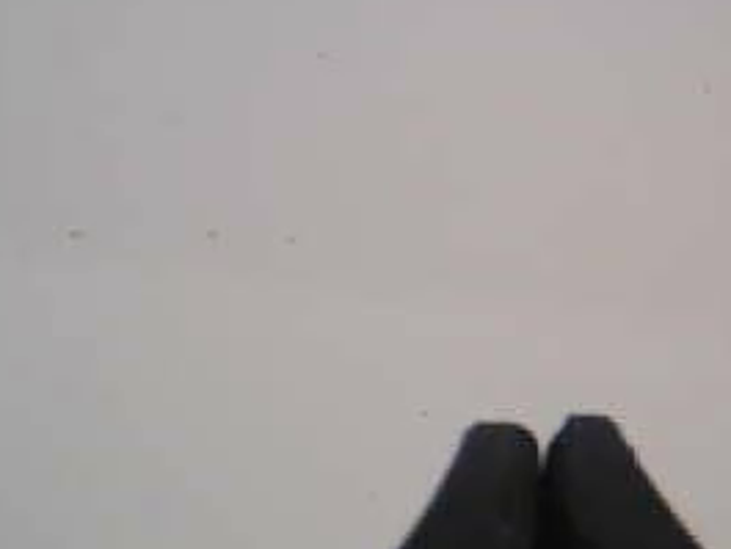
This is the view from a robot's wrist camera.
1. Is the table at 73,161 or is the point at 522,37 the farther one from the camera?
That would be the point at 522,37.
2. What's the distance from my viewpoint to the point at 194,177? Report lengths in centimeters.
Maybe 49.1 centimeters.
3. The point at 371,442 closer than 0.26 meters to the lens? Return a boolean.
false
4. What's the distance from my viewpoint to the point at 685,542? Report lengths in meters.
Looks like 0.091 meters.
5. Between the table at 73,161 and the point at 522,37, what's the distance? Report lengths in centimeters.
Somewhere around 20.9 centimeters.
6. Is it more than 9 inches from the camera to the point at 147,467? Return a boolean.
true
